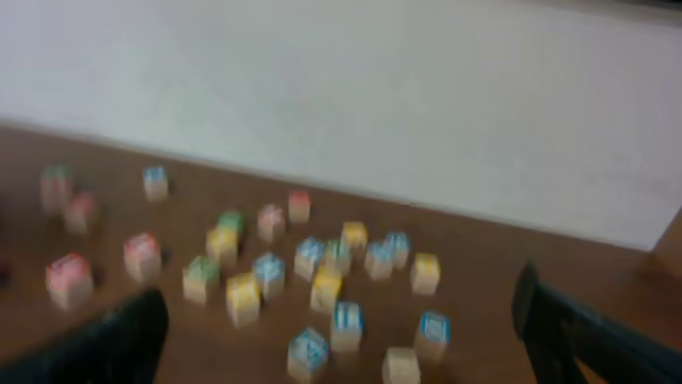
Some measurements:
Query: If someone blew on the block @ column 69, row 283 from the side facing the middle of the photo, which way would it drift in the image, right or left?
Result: left
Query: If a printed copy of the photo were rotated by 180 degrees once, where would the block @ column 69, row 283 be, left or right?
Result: right
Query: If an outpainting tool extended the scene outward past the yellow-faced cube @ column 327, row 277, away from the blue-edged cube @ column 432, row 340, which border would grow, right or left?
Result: left
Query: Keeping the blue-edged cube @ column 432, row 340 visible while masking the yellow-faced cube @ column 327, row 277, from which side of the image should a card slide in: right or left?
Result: left
